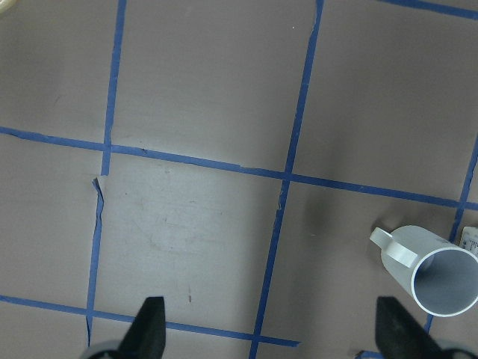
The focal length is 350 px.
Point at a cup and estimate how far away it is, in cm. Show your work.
Position in the image: (437, 271)
Edges: (410, 294), (439, 237)
Apparent size = √((439 - 410)² + (294 - 237)²) = 64 px
True size ≈ 7.7 cm
Distance = focal length · true size / apparent size = 350 · 7.7 / 64 = 42.1 cm
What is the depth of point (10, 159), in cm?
45.9
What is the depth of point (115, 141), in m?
0.455
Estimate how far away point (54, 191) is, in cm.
46.6
